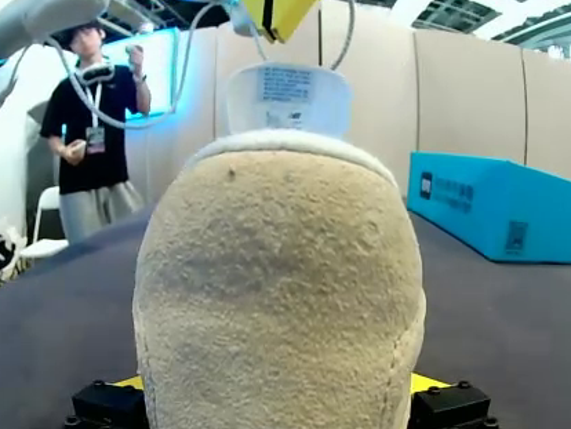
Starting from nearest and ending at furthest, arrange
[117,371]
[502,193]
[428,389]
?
[428,389] → [117,371] → [502,193]

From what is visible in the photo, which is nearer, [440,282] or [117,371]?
[117,371]

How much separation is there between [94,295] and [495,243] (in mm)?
488

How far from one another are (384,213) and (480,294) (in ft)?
0.86

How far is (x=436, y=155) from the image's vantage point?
512mm

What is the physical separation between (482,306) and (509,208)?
0.18 meters

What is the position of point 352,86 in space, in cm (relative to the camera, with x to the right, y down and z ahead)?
(39.4, -78.3, 159.7)

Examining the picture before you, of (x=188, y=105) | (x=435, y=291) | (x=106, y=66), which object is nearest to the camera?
(x=435, y=291)

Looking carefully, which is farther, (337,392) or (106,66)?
(106,66)

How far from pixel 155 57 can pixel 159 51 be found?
4.9 centimetres

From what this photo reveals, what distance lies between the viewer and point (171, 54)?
171.7 centimetres

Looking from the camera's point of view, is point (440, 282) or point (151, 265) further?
point (440, 282)

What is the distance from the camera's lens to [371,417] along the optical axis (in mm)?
50

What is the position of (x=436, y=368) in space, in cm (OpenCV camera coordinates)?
(9.5, 9.2, 14.3)

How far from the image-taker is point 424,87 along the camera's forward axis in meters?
1.69

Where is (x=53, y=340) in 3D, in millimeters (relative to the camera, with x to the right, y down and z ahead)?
(-180, 87, 154)

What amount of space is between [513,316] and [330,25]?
69.56 inches

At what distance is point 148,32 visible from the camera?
160.7cm

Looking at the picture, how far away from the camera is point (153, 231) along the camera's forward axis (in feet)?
0.20

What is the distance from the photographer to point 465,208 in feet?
1.34

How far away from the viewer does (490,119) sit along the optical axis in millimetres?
1519

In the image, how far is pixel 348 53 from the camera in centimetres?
154.0
